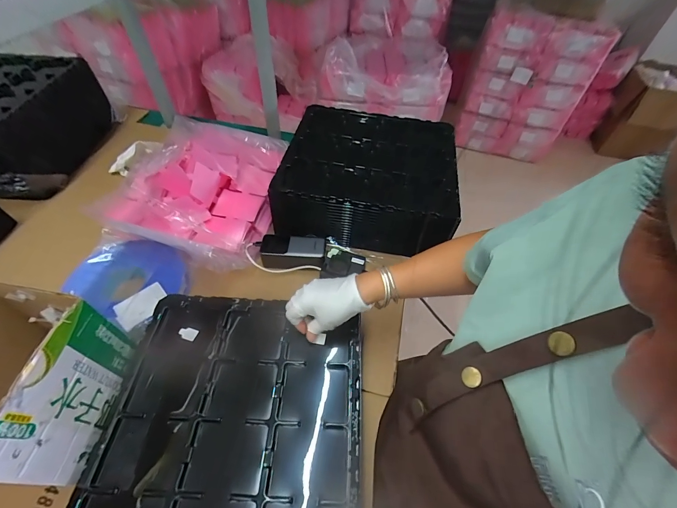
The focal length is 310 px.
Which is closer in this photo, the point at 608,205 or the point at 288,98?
the point at 608,205

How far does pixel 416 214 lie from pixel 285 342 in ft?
1.094

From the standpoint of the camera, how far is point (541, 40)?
1953 millimetres

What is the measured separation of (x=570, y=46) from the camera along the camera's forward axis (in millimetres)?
1852

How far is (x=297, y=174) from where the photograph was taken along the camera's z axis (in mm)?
667

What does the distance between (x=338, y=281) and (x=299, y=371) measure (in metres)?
0.148

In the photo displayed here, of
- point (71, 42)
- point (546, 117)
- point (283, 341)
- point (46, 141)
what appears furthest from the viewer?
point (546, 117)

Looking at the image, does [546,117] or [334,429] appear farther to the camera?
[546,117]

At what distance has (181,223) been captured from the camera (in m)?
0.575

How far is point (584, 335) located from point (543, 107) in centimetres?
234.9

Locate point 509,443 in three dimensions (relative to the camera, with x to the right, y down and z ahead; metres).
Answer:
(0.120, 0.132, 0.220)

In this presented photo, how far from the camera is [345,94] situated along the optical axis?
1671 millimetres

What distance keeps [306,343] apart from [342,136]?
489 millimetres

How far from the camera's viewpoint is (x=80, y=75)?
2.703 ft

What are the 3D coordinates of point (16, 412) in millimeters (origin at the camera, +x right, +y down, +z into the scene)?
(-323, 159, 316)

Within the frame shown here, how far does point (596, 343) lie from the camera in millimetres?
205

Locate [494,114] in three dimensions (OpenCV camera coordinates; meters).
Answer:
(1.100, -0.981, 2.212)

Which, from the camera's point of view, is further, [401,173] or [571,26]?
[571,26]

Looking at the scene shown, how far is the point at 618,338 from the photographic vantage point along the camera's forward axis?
19.6 centimetres

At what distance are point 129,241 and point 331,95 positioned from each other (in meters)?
1.386

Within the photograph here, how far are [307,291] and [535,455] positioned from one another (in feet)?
1.081

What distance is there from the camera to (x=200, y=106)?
1.982 m

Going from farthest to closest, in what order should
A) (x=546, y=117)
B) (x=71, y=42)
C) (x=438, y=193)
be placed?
(x=546, y=117), (x=71, y=42), (x=438, y=193)
